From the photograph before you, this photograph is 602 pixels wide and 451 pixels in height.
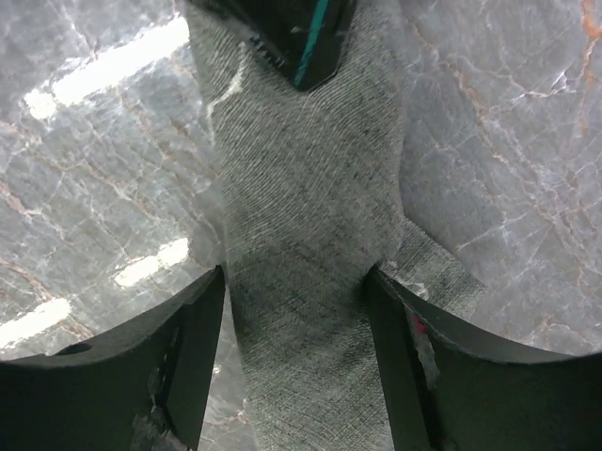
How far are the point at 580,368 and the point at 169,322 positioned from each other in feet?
0.268

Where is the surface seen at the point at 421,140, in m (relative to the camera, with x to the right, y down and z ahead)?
(0.048, -0.034, 0.143)

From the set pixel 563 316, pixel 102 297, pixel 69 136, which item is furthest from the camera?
pixel 563 316

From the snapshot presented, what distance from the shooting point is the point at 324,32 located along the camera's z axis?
0.281 feet

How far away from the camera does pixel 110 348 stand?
2.91 inches

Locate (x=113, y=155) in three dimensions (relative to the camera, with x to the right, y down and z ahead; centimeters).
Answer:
(-6.8, -2.6, 13.5)

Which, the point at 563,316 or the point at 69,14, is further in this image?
the point at 563,316

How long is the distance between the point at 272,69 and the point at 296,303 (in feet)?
0.259

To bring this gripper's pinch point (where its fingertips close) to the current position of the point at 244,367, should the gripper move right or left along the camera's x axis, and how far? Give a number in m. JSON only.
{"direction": "left", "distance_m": 0.020}

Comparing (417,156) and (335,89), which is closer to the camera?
(335,89)

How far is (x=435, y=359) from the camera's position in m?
0.077

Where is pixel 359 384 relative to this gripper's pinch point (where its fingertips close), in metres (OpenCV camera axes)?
(0.027, 0.044, 0.001)

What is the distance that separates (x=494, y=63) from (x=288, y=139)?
8.7cm

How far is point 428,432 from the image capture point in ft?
0.266

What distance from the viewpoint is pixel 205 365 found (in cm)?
12.0

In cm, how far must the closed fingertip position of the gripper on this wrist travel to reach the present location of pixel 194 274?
4.2

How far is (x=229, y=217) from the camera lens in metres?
0.125

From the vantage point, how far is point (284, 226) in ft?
0.403

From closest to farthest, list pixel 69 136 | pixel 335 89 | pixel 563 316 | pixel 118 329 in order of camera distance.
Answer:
1. pixel 118 329
2. pixel 335 89
3. pixel 69 136
4. pixel 563 316

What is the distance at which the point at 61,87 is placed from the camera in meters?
0.126

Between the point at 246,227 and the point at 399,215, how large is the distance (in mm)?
56

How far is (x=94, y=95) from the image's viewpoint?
12.8 cm

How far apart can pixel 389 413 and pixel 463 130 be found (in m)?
0.107

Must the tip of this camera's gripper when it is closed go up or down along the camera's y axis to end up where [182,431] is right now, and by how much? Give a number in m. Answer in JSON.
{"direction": "down", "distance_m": 0.034}

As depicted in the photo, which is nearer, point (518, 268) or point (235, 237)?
point (235, 237)

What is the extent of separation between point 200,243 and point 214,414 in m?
0.088

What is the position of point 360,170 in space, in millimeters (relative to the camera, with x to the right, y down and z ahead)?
(20, -18, 121)
